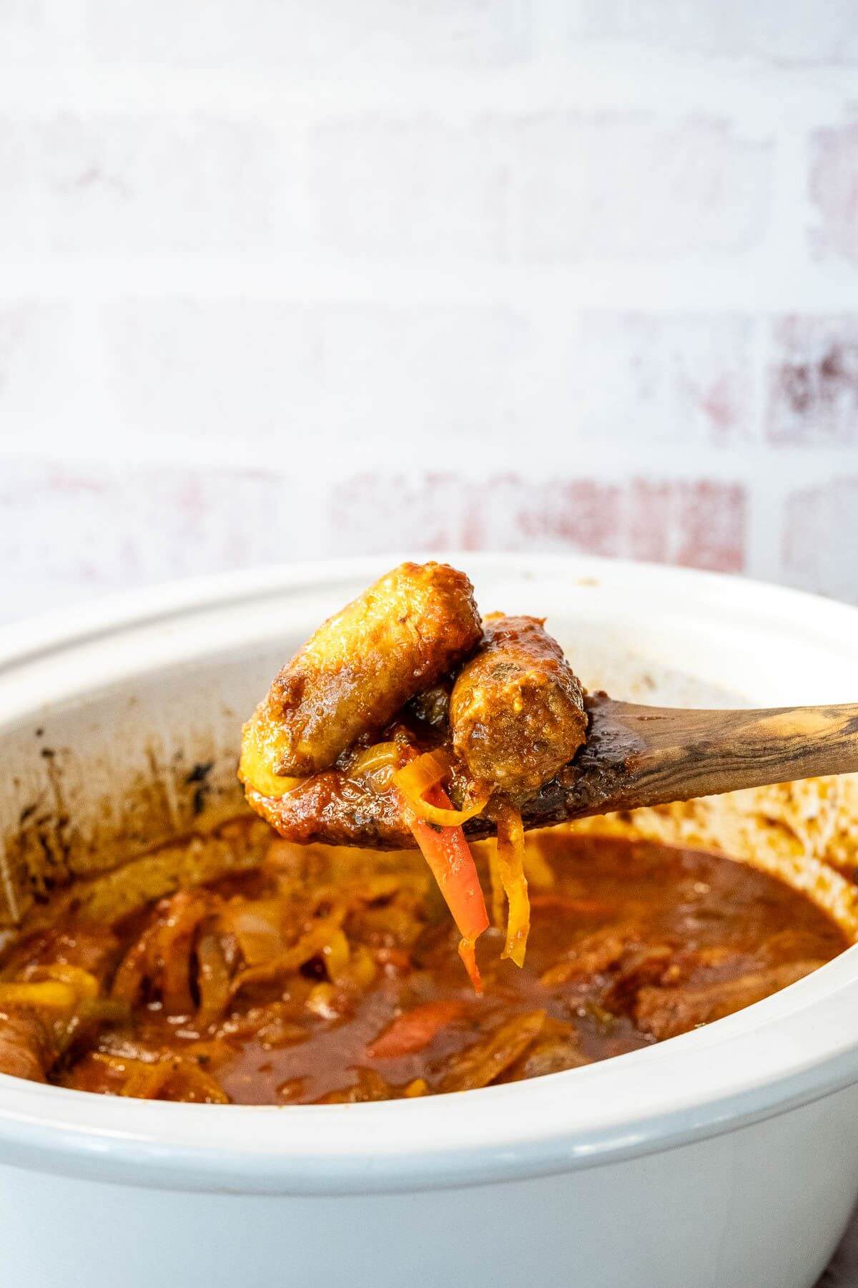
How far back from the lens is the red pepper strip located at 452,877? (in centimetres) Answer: 55.7 centimetres
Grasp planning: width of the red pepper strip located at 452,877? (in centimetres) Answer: 1.1 centimetres
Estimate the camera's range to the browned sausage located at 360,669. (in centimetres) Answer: 56.6 centimetres
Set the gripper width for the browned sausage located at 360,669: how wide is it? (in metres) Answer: 0.032 metres
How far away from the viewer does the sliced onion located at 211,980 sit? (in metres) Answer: 0.700 metres
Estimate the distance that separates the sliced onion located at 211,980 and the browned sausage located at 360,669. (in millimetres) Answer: 183 millimetres
